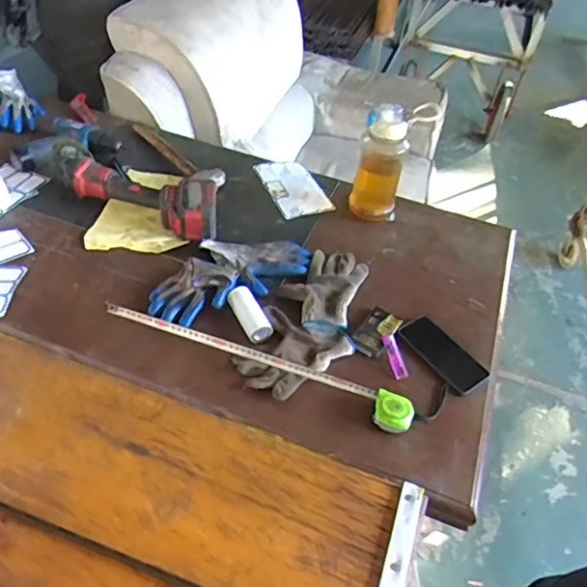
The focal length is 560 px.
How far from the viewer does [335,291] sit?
97.3 centimetres

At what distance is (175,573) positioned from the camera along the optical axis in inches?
26.41

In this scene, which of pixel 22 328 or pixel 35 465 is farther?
pixel 22 328

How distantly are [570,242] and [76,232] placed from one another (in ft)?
5.962

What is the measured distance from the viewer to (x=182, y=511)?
2.369ft

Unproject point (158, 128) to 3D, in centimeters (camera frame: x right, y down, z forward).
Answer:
(-34.1, -41.7, 140.8)

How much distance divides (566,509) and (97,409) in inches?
54.86

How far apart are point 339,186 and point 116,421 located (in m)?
0.748

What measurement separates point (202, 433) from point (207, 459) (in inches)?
1.55

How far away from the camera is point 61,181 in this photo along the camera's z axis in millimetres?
1163

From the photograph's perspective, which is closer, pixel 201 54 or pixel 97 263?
pixel 97 263

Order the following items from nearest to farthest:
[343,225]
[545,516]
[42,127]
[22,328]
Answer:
[22,328] → [343,225] → [42,127] → [545,516]

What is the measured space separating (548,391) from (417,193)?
0.817m

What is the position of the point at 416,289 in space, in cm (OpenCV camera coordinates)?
(22.9, -0.8, 103.3)

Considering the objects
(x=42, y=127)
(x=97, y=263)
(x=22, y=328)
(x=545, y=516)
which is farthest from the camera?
(x=545, y=516)

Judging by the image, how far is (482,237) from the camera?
1.151 metres

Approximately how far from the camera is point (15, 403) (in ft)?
2.653

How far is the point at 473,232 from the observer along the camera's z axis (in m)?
1.161

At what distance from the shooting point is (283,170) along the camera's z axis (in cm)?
126.4

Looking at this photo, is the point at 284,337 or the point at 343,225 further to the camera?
the point at 343,225

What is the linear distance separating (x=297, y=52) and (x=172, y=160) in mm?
1018

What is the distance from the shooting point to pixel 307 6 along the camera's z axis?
2.253 metres

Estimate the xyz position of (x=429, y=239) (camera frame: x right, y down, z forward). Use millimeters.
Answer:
(280, -111, 1149)
